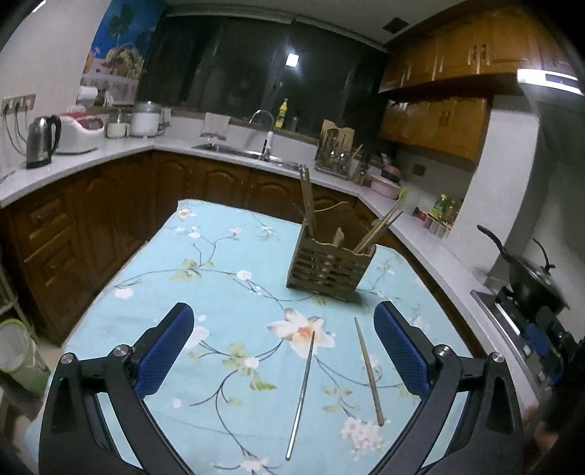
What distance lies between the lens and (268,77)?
165.5cm

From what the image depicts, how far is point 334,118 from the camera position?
180.4 cm

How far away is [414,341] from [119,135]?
1.908 meters

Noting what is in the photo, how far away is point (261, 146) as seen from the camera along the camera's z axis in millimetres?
1793

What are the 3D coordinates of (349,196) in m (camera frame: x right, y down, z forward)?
(0.450, -0.292, 1.433)

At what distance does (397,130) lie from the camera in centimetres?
147.3

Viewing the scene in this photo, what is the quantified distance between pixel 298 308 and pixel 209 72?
7.218ft

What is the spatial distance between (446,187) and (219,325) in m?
1.597

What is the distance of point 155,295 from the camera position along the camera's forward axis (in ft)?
1.065

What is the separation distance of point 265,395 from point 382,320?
0.220 meters

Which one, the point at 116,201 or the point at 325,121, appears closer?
the point at 116,201

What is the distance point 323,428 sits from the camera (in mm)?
206

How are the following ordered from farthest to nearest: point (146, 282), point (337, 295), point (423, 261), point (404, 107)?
point (404, 107) > point (423, 261) > point (337, 295) > point (146, 282)

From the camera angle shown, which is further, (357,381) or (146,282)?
(146,282)

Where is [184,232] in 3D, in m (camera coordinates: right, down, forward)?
(-0.238, -0.019, 0.521)

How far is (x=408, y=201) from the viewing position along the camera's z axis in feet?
4.260

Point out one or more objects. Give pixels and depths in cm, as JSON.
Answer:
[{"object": "wooden chopstick", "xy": [368, 371], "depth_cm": 30.1}, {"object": "wooden utensil holder", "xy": [329, 265], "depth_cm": 42.6}, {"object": "metal chopstick", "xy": [302, 391], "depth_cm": 25.3}, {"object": "table", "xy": [154, 285], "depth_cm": 34.1}]

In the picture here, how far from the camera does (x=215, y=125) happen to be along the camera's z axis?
168.1cm
